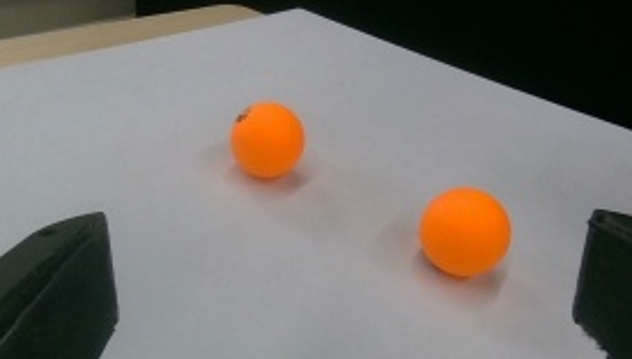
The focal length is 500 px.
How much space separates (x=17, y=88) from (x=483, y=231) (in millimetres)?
291

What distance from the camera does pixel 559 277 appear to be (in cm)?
24.8

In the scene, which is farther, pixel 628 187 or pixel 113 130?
pixel 628 187

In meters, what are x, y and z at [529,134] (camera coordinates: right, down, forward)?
(0.160, -0.033, 0.383)

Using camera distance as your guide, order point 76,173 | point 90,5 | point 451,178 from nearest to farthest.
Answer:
point 76,173, point 451,178, point 90,5

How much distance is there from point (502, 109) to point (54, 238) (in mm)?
399

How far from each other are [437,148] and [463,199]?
125 millimetres

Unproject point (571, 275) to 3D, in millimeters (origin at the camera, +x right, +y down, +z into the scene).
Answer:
(127, 48, 252)

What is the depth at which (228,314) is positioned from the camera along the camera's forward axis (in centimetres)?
19.4

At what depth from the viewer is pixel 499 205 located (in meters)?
0.223

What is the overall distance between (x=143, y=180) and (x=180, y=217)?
1.41 inches

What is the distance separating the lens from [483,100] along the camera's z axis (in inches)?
16.81

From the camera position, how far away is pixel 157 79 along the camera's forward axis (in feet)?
1.174

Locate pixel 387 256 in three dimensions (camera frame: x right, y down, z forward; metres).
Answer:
(0.034, 0.037, 0.239)

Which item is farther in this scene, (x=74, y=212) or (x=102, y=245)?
(x=74, y=212)

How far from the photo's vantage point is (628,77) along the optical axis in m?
0.730

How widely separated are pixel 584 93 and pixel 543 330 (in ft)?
2.178

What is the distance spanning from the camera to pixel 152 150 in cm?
28.0

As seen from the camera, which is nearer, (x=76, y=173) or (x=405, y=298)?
(x=405, y=298)

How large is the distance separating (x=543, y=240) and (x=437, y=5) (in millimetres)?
718

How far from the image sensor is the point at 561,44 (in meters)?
0.778

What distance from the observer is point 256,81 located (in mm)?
382

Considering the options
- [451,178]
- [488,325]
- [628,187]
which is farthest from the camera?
[628,187]
